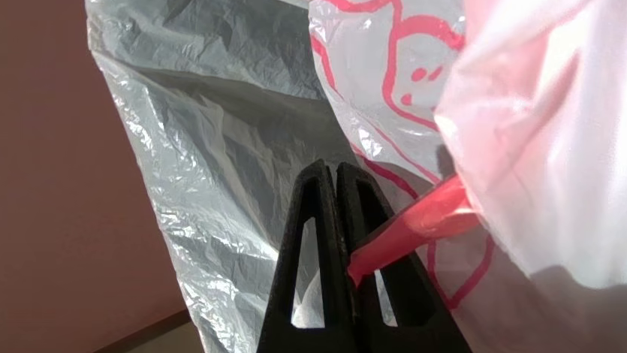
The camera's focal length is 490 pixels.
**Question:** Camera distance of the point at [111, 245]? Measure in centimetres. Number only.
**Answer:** 64.0

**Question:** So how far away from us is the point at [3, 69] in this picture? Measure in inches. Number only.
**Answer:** 20.3

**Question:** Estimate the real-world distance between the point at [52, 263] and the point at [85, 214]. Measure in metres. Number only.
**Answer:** 0.077

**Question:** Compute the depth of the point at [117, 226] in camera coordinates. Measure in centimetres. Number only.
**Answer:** 63.5

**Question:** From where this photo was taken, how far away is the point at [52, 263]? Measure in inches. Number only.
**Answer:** 23.9

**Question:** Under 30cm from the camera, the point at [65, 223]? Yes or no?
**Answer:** No.

